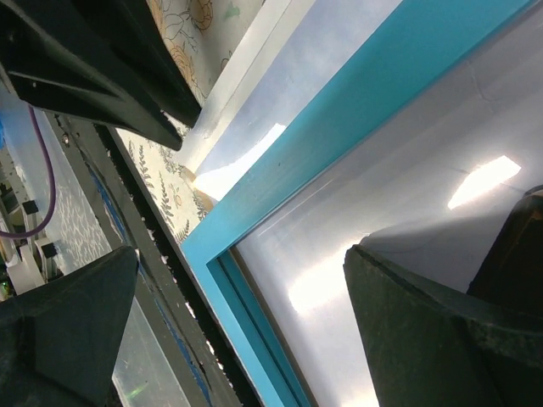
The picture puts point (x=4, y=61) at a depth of 14cm.
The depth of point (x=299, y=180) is 13cm.
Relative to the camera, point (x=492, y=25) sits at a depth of 8cm.
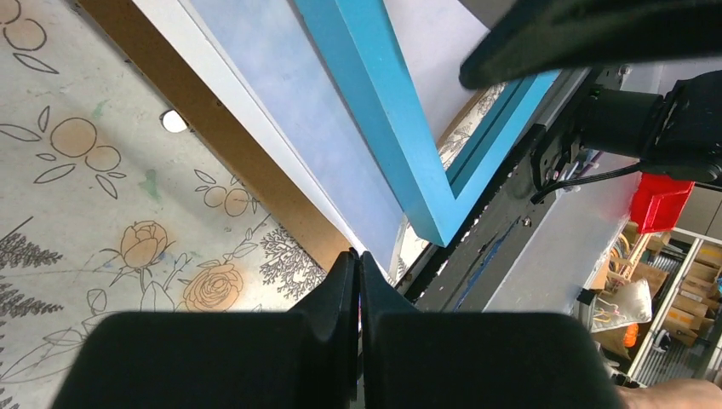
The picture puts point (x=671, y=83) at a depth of 61cm.
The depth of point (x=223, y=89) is 14cm.
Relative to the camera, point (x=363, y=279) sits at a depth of 11cm.
